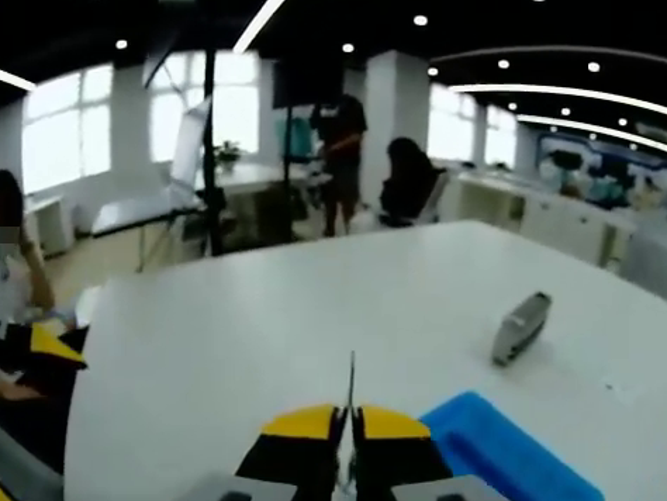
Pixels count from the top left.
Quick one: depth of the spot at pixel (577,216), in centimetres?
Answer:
approx. 175.1 centimetres
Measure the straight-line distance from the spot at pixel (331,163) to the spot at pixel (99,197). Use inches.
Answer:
approx. 141.0 inches
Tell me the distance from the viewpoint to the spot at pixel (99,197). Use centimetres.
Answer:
approx. 333.7 centimetres
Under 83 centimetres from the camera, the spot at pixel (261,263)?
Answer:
yes
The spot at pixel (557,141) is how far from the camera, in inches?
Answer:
approx. 165.1 inches
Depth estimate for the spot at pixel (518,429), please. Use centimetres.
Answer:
approx. 17.0 centimetres
